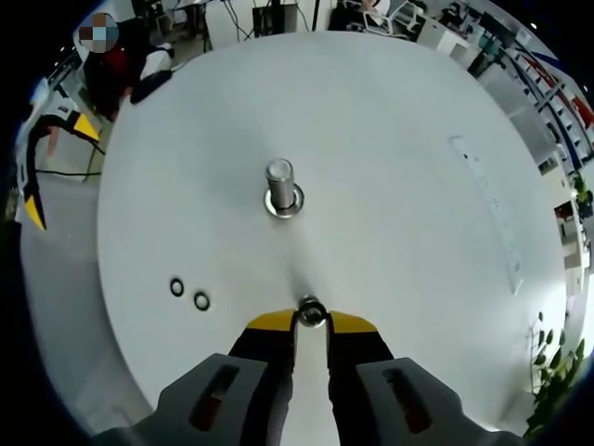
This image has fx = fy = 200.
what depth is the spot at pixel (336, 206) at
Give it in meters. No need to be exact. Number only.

0.19

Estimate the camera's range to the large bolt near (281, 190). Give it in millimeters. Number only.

138

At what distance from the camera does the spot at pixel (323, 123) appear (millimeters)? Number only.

222

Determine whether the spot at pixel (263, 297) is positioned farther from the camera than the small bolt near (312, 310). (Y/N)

Y.

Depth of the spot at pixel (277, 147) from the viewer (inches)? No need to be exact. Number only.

8

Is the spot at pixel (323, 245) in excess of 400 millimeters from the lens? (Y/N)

N.

